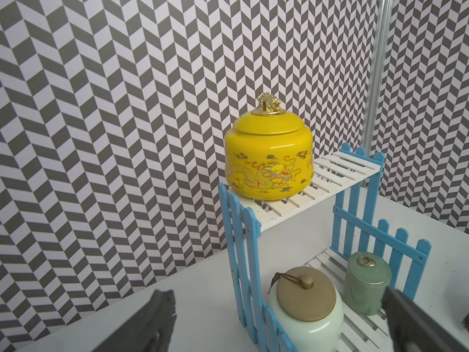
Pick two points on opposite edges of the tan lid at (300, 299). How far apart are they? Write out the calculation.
Real size ≈ 9.4 cm
Edges: (286, 313), (325, 275)
Apparent size = √((325 - 286)² + (313 - 275)²) = 54 px
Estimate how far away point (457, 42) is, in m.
0.605
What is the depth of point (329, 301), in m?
0.349
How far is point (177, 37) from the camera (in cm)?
43.1
